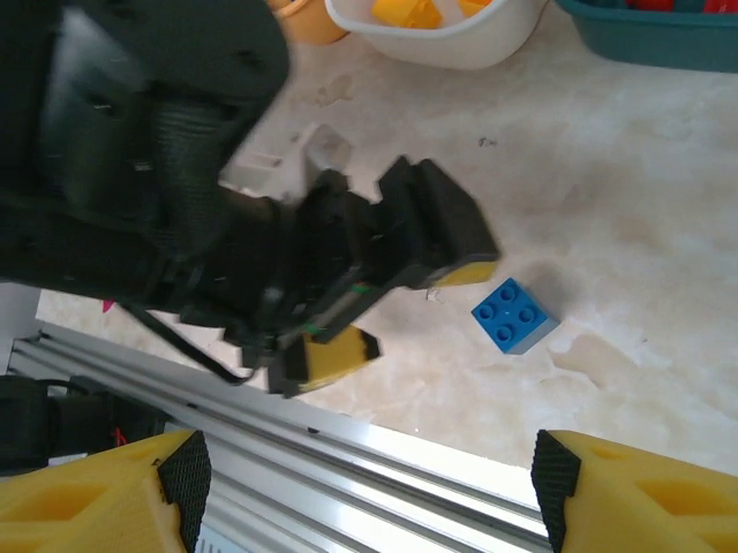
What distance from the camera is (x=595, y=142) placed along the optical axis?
0.928 feet

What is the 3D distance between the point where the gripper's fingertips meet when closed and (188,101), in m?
0.084

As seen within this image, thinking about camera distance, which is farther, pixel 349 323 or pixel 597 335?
pixel 597 335

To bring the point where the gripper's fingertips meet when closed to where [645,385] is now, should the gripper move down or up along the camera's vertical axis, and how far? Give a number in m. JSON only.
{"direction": "down", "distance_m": 0.022}

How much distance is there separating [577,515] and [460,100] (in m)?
0.319

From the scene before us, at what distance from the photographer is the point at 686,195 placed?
9.92 inches

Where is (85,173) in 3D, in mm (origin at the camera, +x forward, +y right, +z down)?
(112, -70, -27)

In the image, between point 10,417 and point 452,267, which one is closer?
point 452,267

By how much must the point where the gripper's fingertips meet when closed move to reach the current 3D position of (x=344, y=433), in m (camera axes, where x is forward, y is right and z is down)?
(0.256, -0.020, 0.082)

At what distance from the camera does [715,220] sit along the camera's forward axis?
0.243m

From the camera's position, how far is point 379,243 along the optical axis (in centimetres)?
18.6

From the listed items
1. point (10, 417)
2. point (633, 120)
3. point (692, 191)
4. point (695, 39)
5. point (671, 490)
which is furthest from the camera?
point (10, 417)

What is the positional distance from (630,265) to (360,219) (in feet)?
0.573

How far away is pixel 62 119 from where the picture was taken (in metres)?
0.102

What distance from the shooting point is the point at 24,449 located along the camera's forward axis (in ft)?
1.343

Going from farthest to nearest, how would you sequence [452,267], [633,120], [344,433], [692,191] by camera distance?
[344,433] → [633,120] → [692,191] → [452,267]

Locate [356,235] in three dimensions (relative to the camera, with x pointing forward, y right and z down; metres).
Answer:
(0.176, -0.005, -0.018)

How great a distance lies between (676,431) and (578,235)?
12.1cm

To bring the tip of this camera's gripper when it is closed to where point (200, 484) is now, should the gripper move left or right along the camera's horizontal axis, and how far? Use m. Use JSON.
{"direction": "left", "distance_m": 0.034}

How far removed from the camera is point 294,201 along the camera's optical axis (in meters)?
0.218

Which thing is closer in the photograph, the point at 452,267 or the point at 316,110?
the point at 452,267

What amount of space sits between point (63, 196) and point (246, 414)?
0.330 metres

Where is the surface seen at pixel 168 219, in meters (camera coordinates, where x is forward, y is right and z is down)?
(0.131, -0.058, -0.018)

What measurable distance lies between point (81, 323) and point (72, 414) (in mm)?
171

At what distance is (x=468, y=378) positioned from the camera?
30.4 cm

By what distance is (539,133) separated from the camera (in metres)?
0.303

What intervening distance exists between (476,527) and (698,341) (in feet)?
0.558
